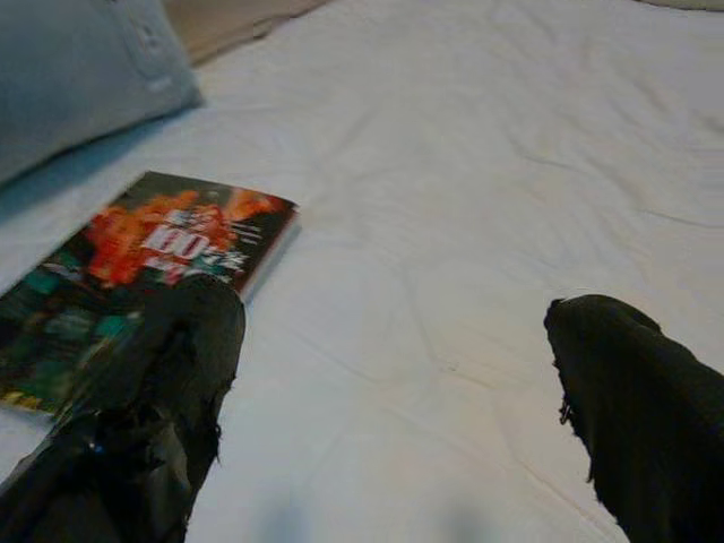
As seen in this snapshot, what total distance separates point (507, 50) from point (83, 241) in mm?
591

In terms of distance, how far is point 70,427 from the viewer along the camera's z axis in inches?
2.29

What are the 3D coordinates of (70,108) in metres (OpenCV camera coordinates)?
(-0.233, -0.131, 0.366)

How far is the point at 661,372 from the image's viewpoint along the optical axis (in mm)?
68

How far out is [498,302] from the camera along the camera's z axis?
0.325 meters

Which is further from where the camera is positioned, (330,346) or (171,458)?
(330,346)

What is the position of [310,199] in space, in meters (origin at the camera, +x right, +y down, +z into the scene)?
(-0.044, -0.060, 0.390)

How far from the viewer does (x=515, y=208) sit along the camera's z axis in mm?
401

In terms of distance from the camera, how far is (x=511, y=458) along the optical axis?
0.250 meters

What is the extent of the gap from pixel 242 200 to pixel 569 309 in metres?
0.308

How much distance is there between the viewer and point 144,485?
0.061 meters

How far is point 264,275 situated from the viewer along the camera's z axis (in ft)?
1.079

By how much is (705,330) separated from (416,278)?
0.660 ft

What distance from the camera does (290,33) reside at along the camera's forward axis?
651 millimetres

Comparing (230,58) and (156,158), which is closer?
(156,158)

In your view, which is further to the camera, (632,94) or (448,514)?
(632,94)

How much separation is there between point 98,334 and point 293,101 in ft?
1.092
